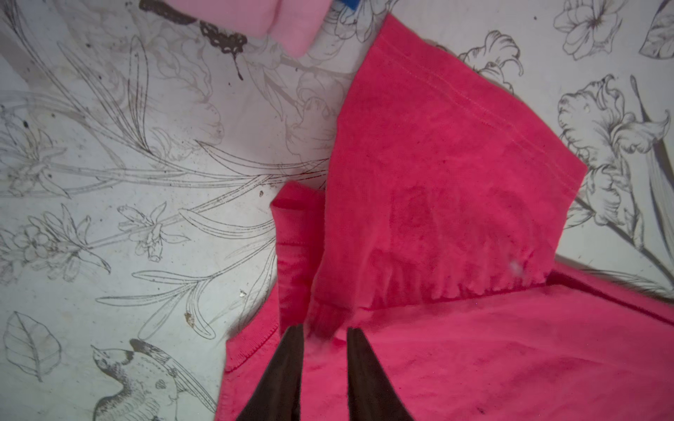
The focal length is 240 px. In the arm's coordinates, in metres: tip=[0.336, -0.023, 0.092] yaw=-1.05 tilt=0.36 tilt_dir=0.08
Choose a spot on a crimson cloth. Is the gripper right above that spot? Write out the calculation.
Crimson cloth: pixel (448, 239)
Spot straight below the gripper: (311, 264)
Gap right in the picture ≈ 0.101 m
Gap up in the picture ≈ 0.016 m
Picture right, in the arm's axes = (cos(yaw), sin(yaw)) = (cos(-1.05), sin(-1.05)) = (0.498, -0.867)
Picture up, in the arm's axes = (-sin(yaw), cos(yaw)) = (0.867, 0.498)
Move = gap right · picture right + gap up · picture up = 0.101 · (0.498, -0.867) + 0.016 · (0.867, 0.498) = (0.064, -0.080) m
Goal = tip + move = (0.336, -0.023) + (0.064, -0.080) = (0.400, -0.103) m
Length of the move = √(0.064² + (-0.080)²) = 0.102 m
Lined up (within 0.02 m)? 0.102 ≥ 0.02, so no
